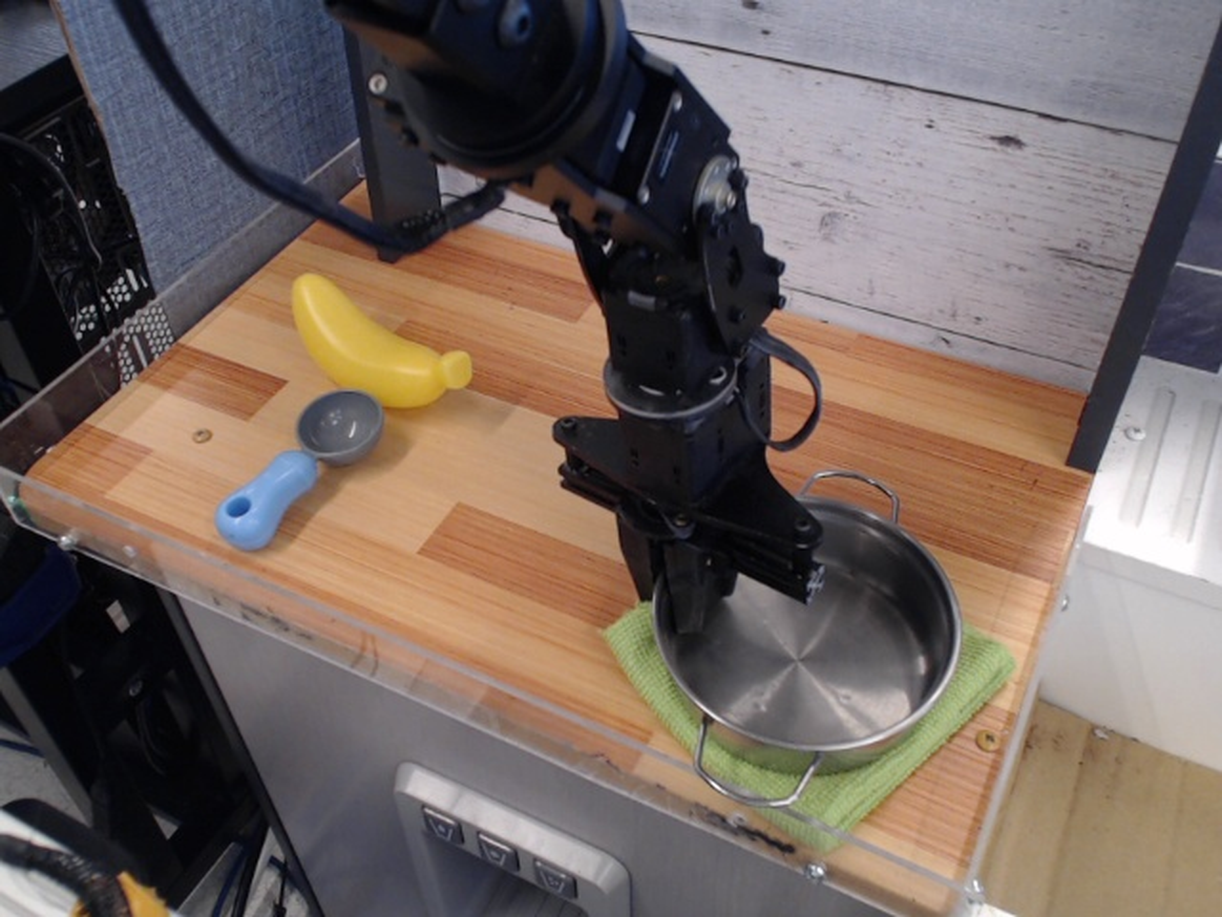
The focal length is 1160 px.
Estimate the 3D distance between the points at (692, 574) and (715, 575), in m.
0.008
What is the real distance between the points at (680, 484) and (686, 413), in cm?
3.4
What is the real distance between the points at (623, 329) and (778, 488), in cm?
7.8
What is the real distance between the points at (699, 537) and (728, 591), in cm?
5.0
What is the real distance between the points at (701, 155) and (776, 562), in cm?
14.3
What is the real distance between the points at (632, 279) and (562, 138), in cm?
10.0
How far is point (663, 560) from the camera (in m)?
0.408
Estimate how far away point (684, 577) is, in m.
0.387
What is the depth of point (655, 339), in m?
0.325
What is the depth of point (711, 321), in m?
0.316
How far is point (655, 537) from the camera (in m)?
0.392
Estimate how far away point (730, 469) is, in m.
0.375
